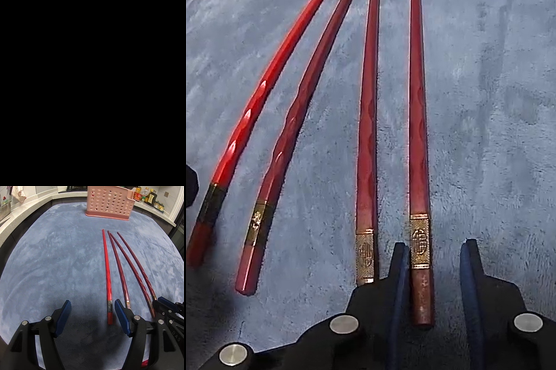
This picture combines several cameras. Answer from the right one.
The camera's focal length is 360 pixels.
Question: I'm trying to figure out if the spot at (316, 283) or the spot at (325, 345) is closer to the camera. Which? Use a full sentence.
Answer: Between the spot at (325, 345) and the spot at (316, 283), the nearer to the camera turns out to be the spot at (325, 345).

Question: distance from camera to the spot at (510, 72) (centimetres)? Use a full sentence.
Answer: Looking through the camera, the spot at (510, 72) is about 14.8 cm away.

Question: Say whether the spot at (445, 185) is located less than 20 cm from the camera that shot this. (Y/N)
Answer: Y

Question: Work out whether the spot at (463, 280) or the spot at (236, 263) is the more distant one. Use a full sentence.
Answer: Between the spot at (463, 280) and the spot at (236, 263), the one lying at greater depth is the spot at (236, 263).

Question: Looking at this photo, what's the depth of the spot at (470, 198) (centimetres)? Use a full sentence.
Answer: The spot at (470, 198) has a depth from the camera of 13.1 cm.

